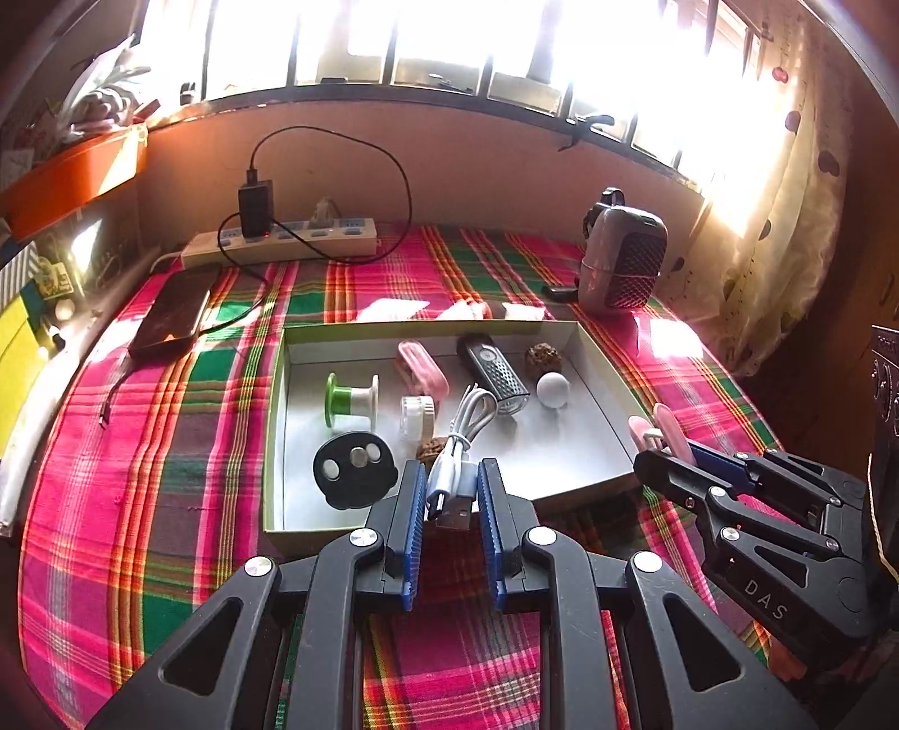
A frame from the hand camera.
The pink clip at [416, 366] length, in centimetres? 5.0 centimetres
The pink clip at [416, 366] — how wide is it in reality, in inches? 1.0 inches
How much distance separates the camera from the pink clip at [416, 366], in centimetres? 23.0 centimetres
